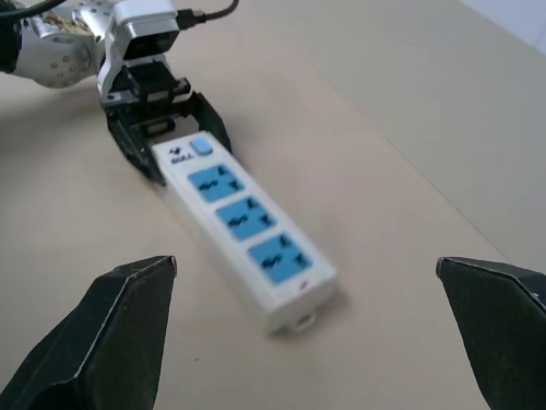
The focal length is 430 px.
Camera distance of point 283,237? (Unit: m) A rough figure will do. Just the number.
0.31
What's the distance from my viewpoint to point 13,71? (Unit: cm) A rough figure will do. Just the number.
36
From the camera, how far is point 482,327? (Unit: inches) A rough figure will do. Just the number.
3
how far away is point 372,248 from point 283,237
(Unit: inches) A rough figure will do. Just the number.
4
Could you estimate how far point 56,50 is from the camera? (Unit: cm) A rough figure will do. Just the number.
37
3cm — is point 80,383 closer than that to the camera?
No
